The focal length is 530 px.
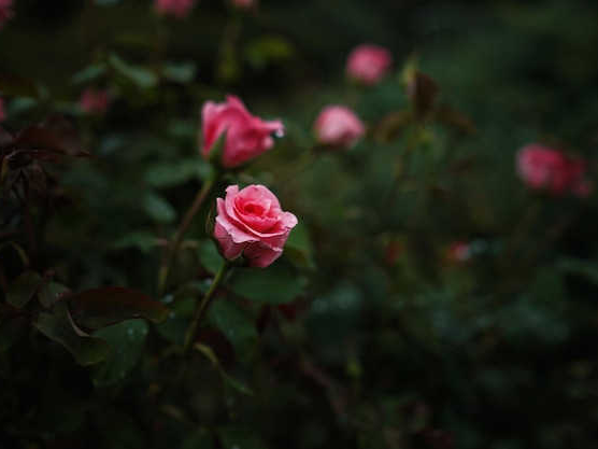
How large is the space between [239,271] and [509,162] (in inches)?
54.6

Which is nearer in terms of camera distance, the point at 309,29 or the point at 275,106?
the point at 275,106

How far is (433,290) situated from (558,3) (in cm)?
146

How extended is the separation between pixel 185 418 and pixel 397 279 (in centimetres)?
45

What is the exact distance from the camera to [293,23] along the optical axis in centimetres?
323

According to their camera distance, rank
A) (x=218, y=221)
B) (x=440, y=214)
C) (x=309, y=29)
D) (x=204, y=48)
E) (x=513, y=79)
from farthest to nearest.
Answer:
(x=309, y=29) > (x=204, y=48) > (x=513, y=79) > (x=440, y=214) > (x=218, y=221)

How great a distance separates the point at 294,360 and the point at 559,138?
120cm

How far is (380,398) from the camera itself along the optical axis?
0.72m

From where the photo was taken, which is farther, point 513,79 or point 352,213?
point 513,79

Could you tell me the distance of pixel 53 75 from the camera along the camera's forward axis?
217 centimetres

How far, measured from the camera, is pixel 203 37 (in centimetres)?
269

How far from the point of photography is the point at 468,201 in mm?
1551

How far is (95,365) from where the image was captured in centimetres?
49

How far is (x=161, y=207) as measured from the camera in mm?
646

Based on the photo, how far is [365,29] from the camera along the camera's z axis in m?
3.54

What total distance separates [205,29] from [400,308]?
91.7 inches

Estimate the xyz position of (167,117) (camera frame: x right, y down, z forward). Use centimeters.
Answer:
(-22, -18, 89)

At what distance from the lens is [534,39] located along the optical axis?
1967mm

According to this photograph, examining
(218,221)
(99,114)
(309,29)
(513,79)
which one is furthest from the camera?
(309,29)

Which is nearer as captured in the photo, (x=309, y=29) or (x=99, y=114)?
(x=99, y=114)

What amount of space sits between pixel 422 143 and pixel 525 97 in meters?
1.17

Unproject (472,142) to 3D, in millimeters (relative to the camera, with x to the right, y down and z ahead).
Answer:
(605, -285, 1840)

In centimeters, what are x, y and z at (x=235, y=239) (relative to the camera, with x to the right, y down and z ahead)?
(-5, 1, 40)
